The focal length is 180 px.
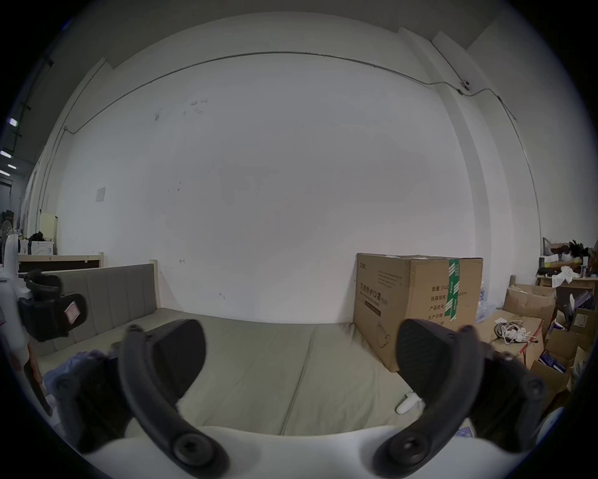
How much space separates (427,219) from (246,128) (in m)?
1.635

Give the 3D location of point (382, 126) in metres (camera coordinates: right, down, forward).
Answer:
(0.729, -0.981, 1.221)

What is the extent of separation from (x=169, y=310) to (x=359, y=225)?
1580 millimetres

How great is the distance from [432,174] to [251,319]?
1.907 metres

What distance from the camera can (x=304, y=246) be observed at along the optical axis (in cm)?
116.9

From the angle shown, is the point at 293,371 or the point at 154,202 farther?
the point at 154,202

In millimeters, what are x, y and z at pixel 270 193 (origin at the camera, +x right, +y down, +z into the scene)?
(-192, -317, 1173)

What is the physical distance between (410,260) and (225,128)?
1.539 m

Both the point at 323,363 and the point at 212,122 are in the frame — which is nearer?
the point at 323,363

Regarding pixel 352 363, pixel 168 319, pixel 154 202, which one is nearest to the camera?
pixel 352 363

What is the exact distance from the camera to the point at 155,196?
113.9cm

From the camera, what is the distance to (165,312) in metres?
1.014

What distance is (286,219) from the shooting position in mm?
1171

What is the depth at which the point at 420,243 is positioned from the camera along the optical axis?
3.909 feet

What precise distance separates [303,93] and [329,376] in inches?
77.03

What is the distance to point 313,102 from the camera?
47.81 inches

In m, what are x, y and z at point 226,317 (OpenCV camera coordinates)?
(-0.517, 0.557, 1.126)

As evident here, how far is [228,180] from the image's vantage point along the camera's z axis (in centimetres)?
116.7

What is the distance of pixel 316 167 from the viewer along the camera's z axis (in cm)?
119.2

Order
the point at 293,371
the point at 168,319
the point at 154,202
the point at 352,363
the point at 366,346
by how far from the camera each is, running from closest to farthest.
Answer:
the point at 293,371
the point at 352,363
the point at 366,346
the point at 168,319
the point at 154,202

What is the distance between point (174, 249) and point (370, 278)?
1.373 metres

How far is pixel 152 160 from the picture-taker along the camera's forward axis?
1.150m

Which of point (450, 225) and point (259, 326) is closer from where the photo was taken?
point (259, 326)
